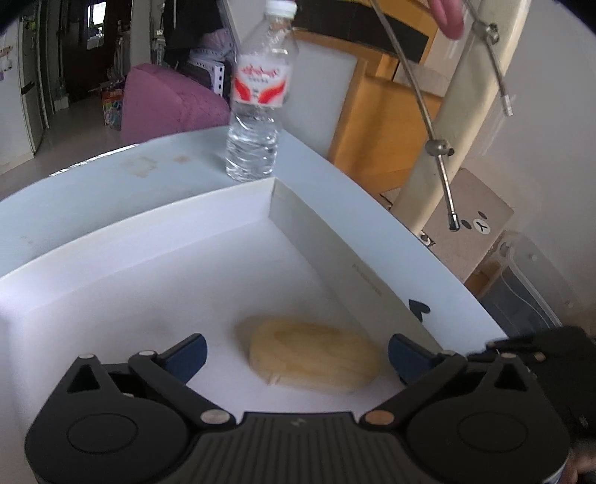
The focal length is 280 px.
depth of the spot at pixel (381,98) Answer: 34.7 cm.
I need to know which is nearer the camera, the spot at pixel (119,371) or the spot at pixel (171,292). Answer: The spot at pixel (119,371).
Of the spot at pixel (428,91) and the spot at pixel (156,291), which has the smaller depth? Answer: The spot at pixel (156,291).
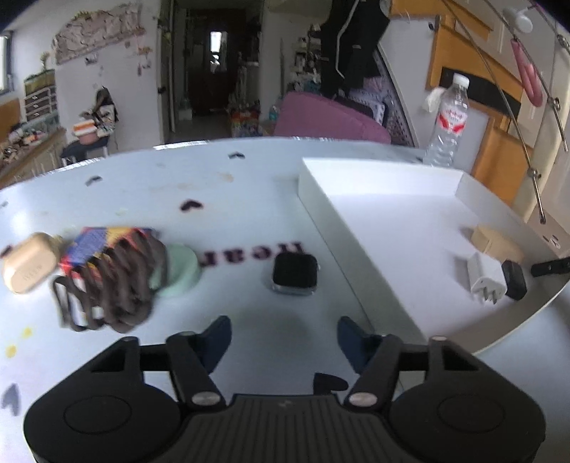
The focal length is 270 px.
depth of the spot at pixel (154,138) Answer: 223.8 cm.
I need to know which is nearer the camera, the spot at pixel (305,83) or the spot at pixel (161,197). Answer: The spot at pixel (161,197).
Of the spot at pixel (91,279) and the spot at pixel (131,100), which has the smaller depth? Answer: The spot at pixel (91,279).
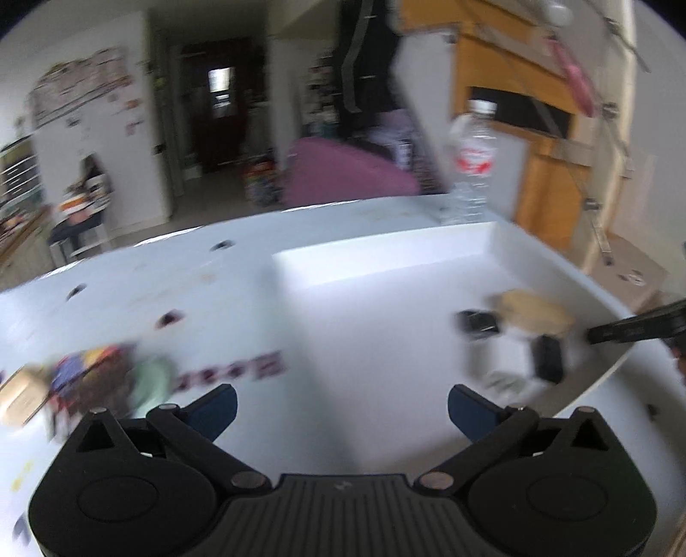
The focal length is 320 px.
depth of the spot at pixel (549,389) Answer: 24.7 cm.
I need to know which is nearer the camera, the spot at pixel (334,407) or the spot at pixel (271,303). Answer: The spot at pixel (334,407).
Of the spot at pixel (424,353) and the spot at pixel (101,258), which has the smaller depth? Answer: The spot at pixel (424,353).
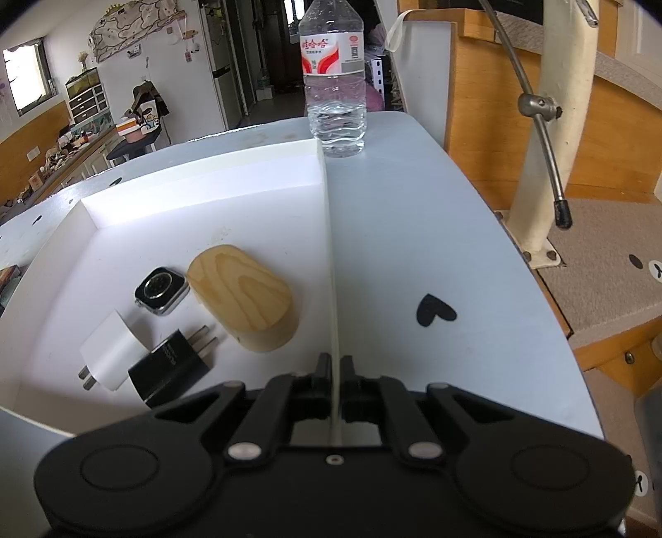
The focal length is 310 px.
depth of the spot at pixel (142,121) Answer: 157.9 cm.
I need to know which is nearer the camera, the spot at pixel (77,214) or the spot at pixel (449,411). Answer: The spot at pixel (449,411).
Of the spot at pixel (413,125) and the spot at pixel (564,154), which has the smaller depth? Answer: The spot at pixel (564,154).
